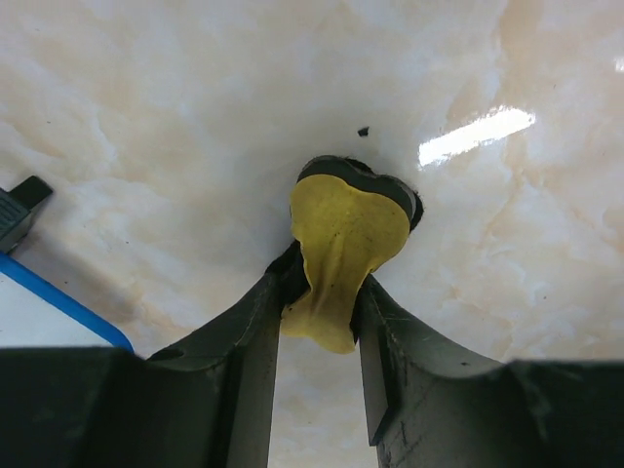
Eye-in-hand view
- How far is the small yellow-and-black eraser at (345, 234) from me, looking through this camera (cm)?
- 11.2 centimeters
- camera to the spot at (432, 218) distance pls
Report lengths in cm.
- 13.4 centimeters
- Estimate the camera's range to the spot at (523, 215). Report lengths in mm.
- 130 millimeters
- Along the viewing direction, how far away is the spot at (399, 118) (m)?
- 0.116 meters
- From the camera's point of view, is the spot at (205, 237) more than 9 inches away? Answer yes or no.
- No
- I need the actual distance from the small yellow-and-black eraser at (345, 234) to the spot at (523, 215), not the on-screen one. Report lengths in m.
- 0.065 meters
